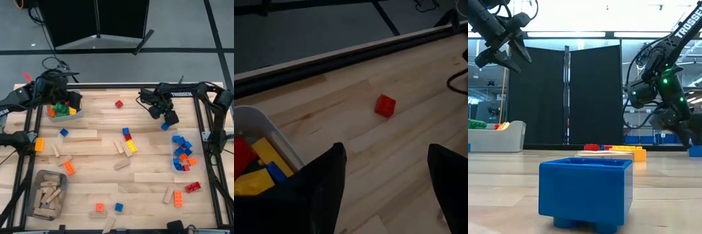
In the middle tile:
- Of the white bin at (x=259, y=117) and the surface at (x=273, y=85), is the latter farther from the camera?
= Yes
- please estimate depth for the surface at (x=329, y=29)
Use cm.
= 158.0
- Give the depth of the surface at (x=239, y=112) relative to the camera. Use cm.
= 24.7
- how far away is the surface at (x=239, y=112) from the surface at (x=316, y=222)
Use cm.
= 21.8
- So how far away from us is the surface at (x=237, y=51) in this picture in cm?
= 128.9
